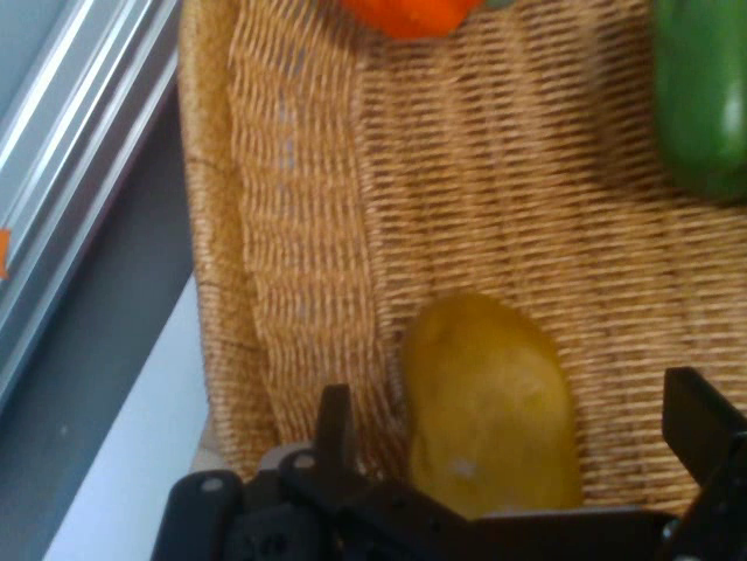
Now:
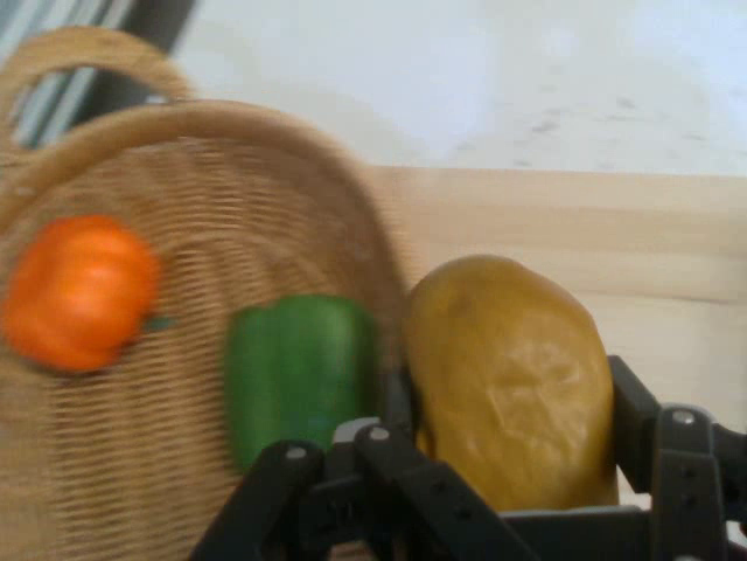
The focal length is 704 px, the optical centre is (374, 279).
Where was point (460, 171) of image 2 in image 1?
out of view
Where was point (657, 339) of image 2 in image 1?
out of view
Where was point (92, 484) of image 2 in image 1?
[410, 183]
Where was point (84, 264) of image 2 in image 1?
out of view
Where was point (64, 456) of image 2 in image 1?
[375, 149]
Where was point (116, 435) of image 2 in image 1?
[440, 130]
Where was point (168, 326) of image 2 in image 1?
[512, 4]
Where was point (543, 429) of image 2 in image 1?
out of view
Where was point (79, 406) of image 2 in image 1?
[393, 93]
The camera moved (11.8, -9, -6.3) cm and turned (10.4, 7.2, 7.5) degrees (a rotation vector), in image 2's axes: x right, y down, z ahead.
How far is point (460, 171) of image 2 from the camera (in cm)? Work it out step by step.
Same point in image 1: out of view, so can't triangulate
Depth by eye ≈ 39.2 cm
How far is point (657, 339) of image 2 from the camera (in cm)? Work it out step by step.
Same point in image 1: out of view, so can't triangulate
Depth by eye ≈ 34.4 cm
